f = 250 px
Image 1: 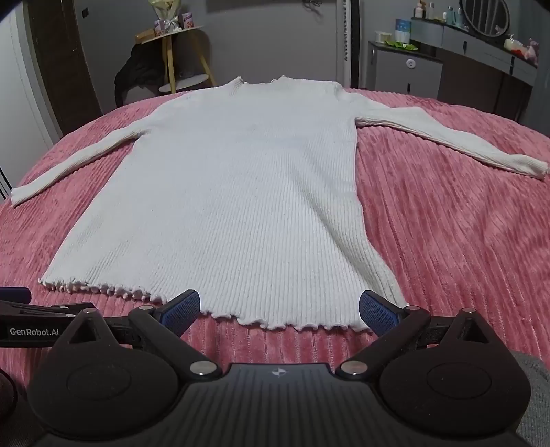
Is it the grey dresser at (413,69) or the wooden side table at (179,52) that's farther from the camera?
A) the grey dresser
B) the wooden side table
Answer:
B) the wooden side table
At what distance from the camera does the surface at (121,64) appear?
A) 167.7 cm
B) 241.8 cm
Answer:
A) 167.7 cm
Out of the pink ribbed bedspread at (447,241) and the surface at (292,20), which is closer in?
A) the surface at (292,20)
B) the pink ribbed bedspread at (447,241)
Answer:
B) the pink ribbed bedspread at (447,241)
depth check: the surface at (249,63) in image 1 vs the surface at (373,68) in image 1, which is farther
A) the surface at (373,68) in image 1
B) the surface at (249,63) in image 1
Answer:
B) the surface at (249,63) in image 1
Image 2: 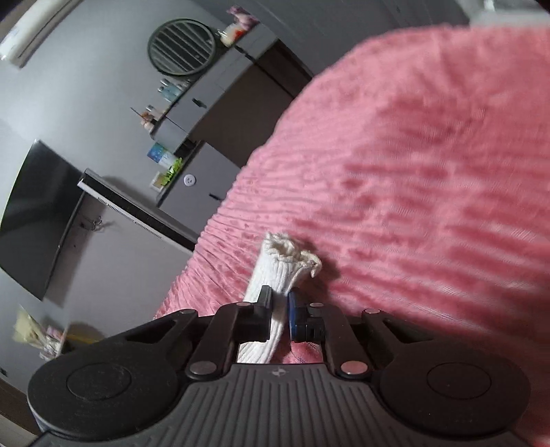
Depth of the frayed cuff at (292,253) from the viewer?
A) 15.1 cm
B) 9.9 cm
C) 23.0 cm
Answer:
A) 15.1 cm
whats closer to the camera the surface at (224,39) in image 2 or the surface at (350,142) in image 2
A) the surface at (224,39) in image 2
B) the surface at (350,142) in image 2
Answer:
B) the surface at (350,142) in image 2
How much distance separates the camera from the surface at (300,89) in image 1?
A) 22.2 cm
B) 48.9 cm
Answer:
B) 48.9 cm
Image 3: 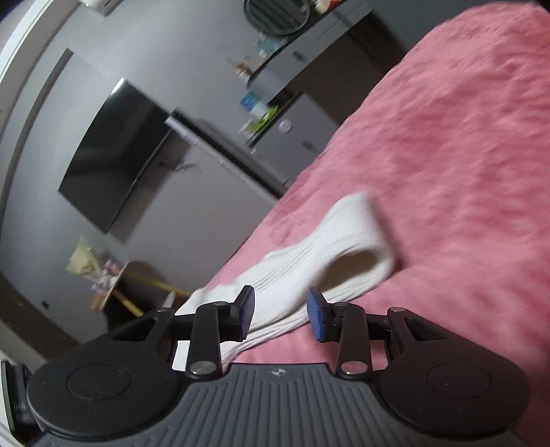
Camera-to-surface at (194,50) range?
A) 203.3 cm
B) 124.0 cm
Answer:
B) 124.0 cm
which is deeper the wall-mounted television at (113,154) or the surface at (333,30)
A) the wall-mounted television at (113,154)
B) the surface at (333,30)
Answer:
A) the wall-mounted television at (113,154)
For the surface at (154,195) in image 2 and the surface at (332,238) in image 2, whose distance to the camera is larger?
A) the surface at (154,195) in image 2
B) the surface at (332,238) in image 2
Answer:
A) the surface at (154,195) in image 2
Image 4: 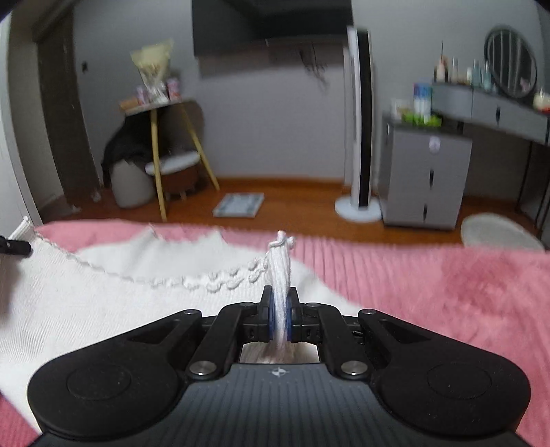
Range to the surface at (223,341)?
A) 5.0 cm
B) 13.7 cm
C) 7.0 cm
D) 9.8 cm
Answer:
C) 7.0 cm
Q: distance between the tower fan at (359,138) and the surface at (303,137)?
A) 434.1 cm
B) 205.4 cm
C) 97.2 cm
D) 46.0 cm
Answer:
D) 46.0 cm
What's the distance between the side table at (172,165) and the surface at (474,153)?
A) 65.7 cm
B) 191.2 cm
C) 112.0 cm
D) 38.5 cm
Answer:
B) 191.2 cm
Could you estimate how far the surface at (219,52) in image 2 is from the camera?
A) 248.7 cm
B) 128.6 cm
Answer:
B) 128.6 cm
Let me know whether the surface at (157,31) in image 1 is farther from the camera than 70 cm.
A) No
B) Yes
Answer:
B) Yes
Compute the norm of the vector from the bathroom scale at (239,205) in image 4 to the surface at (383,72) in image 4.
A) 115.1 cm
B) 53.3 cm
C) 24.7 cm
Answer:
A) 115.1 cm
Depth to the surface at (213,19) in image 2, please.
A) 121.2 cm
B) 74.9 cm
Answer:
A) 121.2 cm
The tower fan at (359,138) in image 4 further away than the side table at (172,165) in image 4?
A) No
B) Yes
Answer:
A) No
